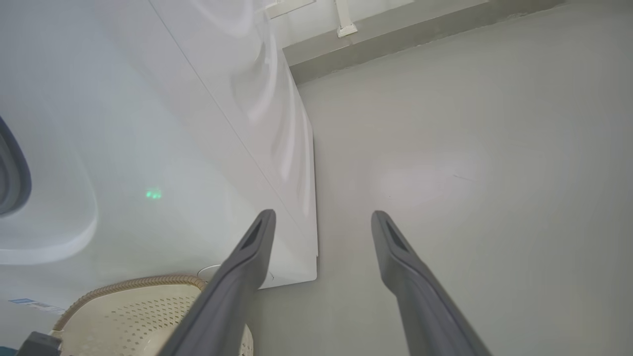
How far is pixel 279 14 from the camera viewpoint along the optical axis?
35.27 inches

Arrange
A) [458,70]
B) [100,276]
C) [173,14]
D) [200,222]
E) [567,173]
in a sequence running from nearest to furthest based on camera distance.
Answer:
[173,14], [200,222], [100,276], [567,173], [458,70]

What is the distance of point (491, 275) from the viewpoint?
1.133ft

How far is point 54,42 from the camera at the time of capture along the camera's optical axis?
0.406 feet

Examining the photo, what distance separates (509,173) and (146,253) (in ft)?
1.94

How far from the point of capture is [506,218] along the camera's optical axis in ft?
1.27

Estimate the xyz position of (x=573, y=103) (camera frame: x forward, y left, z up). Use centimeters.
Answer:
(48.2, -54.5, 20.1)

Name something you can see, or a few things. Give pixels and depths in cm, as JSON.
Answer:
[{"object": "wall skirting", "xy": [395, 45], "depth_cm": 83.1}]

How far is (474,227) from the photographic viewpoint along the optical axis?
0.39 metres

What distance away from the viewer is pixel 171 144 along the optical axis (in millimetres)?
179

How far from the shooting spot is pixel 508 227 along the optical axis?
14.87 inches

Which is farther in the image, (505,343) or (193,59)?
(505,343)

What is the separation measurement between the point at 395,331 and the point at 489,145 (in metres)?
0.41

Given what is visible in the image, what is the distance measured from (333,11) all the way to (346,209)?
2.827ft

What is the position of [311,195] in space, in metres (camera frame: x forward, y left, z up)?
(0.494, 0.008, 0.006)

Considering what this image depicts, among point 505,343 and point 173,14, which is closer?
point 173,14

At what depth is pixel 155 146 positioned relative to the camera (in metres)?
0.18

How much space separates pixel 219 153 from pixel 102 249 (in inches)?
8.95
